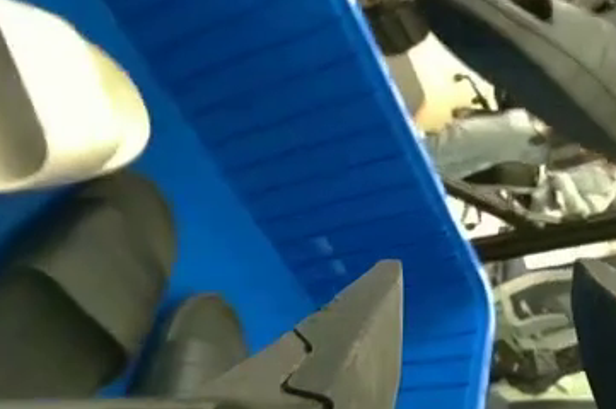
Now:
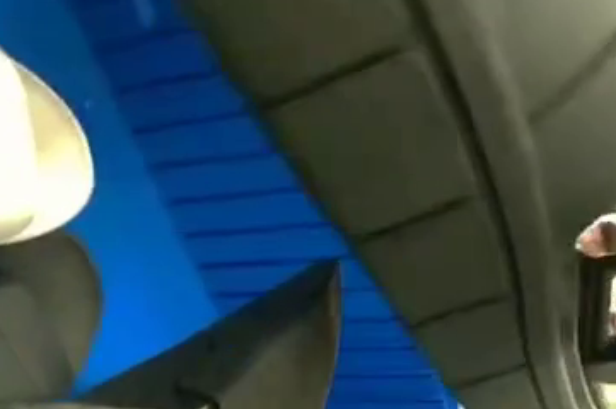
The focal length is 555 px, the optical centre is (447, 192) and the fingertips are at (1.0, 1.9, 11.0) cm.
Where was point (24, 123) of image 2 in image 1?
[96, 78]
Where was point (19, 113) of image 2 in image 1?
[93, 68]
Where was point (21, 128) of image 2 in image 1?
[95, 81]
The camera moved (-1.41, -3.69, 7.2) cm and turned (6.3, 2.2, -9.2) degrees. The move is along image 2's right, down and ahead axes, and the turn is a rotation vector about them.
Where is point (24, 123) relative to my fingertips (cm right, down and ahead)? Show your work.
Match in image 1: (96, 78)
Lens distortion: small
With the camera's turn undone = (96, 78) rotated by (-6.3, -2.2, 9.2) degrees = (92, 82)
Disparity in x = 92 - 24 = 68 px
Pixels from centre = 92 - 447 = -355 px
Depth = (focal length * move right - pixels from centre * move ahead) / disparity = (555 * (-1.41) - (-355) * 7.2) / 68 = (-782.55 - (-2556)) / 68 = 1773.45 / 68 = 26.1 cm
Right of the camera ≈ -20.2 cm
Down from the camera ≈ -3.3 cm
From the fingertips = (right, down, depth) - fingertips = (-20.2, -3.3, 26.1) - (1.0, 1.9, 11.0) = (-21.2, -5.2, 15.1) cm
Would closing now pinch that exact spot? no
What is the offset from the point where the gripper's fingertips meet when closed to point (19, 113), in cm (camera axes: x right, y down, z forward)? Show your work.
Match in image 1: (93, 68)
Lens distortion: small
With the camera's turn undone = (93, 68) rotated by (-6.3, -2.2, 9.2) degrees = (91, 72)
Disparity in x = 91 - 19 = 72 px
Pixels from centre = 91 - 447 = -356 px
Depth = (focal length * move right - pixels from centre * move ahead) / disparity = (555 * (-1.41) - (-356) * 7.2) / 72 = (-782.55 - (-2563.2)) / 72 = 1780.65 / 72 = 24.7 cm
Right of the camera ≈ -19.3 cm
Down from the camera ≈ -3.6 cm
From the fingertips = (right, down, depth) - fingertips = (-19.3, -3.6, 24.7) - (1.0, 1.9, 11.0) = (-20.3, -5.5, 13.7) cm
Would closing now pinch that exact spot? no
